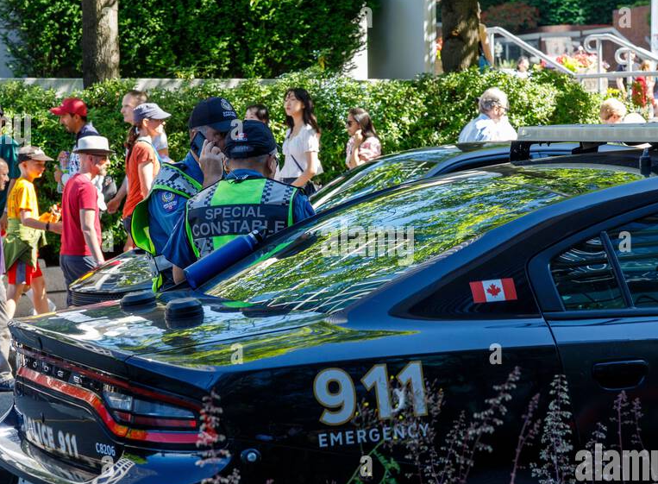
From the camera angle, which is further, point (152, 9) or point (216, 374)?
point (152, 9)

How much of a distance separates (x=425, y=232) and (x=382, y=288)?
435mm

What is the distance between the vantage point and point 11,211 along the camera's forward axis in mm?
11669

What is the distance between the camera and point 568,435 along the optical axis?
13.6 feet

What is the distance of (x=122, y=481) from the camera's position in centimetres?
392

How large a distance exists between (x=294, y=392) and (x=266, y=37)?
536 inches

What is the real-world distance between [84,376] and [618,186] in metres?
1.84

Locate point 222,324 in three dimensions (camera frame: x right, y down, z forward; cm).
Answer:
(-34, 26, 436)

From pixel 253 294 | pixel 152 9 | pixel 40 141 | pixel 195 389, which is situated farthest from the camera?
pixel 152 9

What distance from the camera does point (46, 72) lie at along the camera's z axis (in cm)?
1637

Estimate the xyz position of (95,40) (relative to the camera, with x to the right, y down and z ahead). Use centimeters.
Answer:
(-252, -216, 1505)

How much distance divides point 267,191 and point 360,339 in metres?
2.34

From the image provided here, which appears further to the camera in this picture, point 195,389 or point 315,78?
point 315,78

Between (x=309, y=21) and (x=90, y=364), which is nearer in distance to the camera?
(x=90, y=364)

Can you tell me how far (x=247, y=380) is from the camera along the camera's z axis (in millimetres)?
3881

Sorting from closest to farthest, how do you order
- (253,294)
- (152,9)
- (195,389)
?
(195,389) < (253,294) < (152,9)

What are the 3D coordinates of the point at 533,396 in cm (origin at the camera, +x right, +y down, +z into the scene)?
(61, 46, 412)

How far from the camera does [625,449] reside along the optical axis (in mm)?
4201

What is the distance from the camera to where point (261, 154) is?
648cm

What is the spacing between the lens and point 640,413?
422cm

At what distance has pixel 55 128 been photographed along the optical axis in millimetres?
14020

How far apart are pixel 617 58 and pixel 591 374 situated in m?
18.9

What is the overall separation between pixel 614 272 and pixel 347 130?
1065 cm
